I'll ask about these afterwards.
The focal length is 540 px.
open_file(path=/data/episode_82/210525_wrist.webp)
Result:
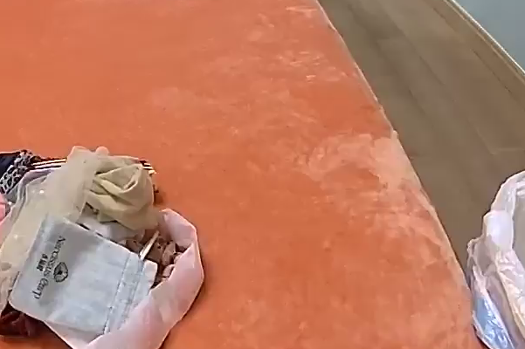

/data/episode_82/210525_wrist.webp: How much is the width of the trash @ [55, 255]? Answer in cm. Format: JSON {"answer_cm": 8.4}
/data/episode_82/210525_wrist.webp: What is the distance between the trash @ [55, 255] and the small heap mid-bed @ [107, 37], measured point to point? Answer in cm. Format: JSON {"answer_cm": 46.7}
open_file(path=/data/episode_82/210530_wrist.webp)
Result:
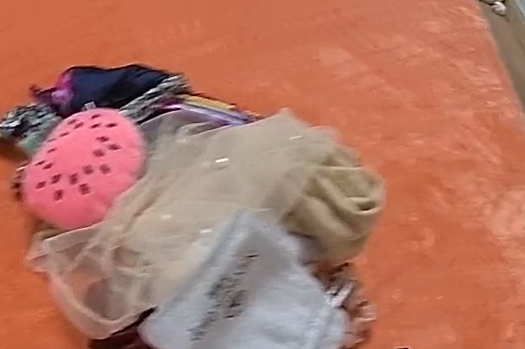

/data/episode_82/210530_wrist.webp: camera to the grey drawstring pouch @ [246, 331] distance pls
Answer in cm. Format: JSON {"answer_cm": 25.2}
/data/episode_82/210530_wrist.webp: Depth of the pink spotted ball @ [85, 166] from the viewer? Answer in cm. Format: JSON {"answer_cm": 28.0}
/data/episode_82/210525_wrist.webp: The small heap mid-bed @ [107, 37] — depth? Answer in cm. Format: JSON {"answer_cm": 75.4}
